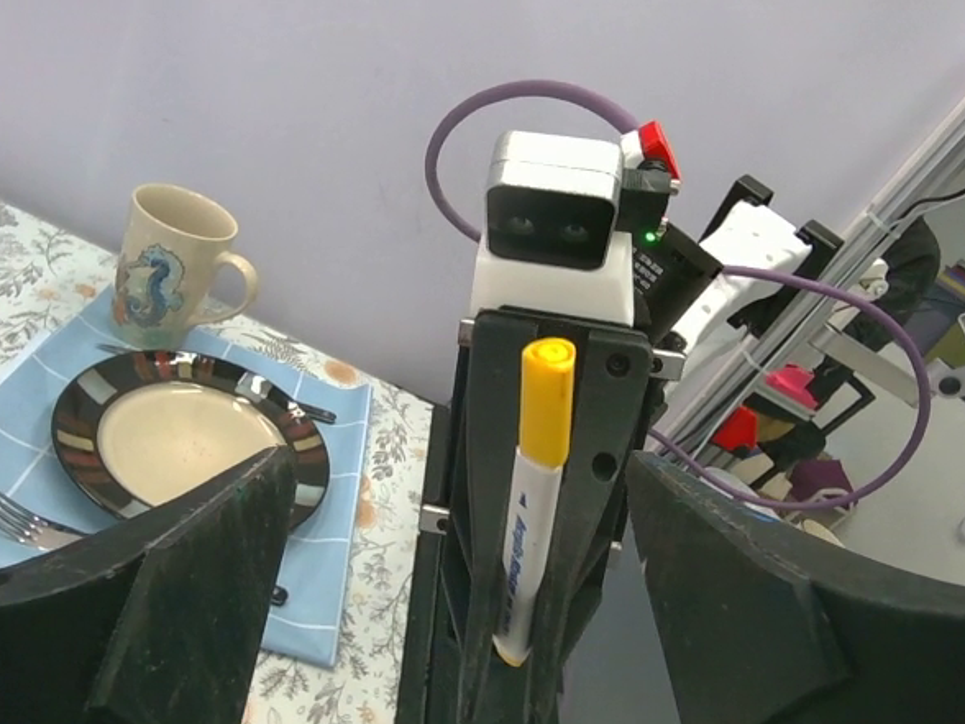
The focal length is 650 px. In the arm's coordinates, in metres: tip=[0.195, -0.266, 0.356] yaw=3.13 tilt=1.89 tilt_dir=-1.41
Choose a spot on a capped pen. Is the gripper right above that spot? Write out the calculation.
Capped pen: pixel (535, 493)
Spot straight below the gripper: below the picture
Offset right in the picture ≈ 0.025 m
Offset up in the picture ≈ 0.008 m
Picture right, in the arm's axes = (cos(yaw), sin(yaw)) = (cos(3.13), sin(3.13)) = (-1.000, 0.012)
Picture up, in the arm's axes = (-sin(yaw), cos(yaw)) = (-0.012, -1.000)
Move = offset right · picture right + offset up · picture up = 0.025 · (-1.000, 0.012) + 0.008 · (-0.012, -1.000) = (-0.025, -0.008) m
Goal = tip + move = (0.195, -0.266) + (-0.025, -0.008) = (0.170, -0.274) m
Distance to move = √((-0.025)² + (-0.008)²) = 0.026 m
Lined up (within 0.02 m)? 0.026 ≥ 0.02, so no
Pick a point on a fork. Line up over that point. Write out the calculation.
Fork: pixel (18, 517)
Spot straight below the gripper: below the picture
Offset right in the picture ≈ -0.172 m
Offset up in the picture ≈ 0.206 m
Picture right, in the arm's axes = (cos(yaw), sin(yaw)) = (cos(3.13), sin(3.13)) = (-1.000, 0.012)
Picture up, in the arm's axes = (-sin(yaw), cos(yaw)) = (-0.012, -1.000)
Move = offset right · picture right + offset up · picture up = -0.172 · (-1.000, 0.012) + 0.206 · (-0.012, -1.000) = (0.170, -0.208) m
Goal = tip + move = (0.195, -0.266) + (0.170, -0.208) = (0.365, -0.474) m
Distance to move = √(0.170² + (-0.208)²) = 0.269 m
Lined up already (within 0.02 m)? 0.269 ≥ 0.02, so no
